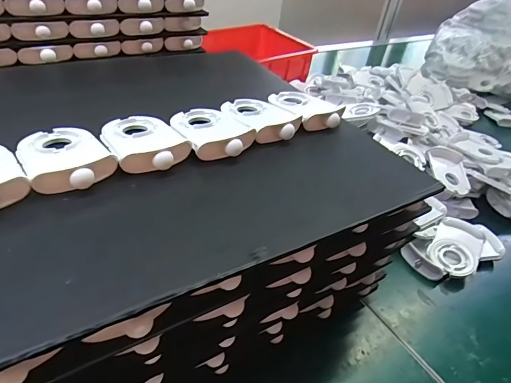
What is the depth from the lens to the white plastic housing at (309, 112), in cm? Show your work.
Edge pixels: (267, 99), (340, 122)
Real size across the line of sight ≈ 8.1 cm
Size in pixels = √((340 - 267)² + (122 - 99)²) = 77 px
Focal length ≈ 370 px
Distance = focal length · real size / size in pixels = 370 · 8.1 / 77 = 38.9 cm
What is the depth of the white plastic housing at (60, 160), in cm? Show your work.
Edge pixels: (18, 160), (117, 160)
Real size across the line of sight ≈ 7.4 cm
Size in pixels = 117 - 18 = 99 px
Distance = focal length · real size / size in pixels = 370 · 7.4 / 99 = 27.7 cm
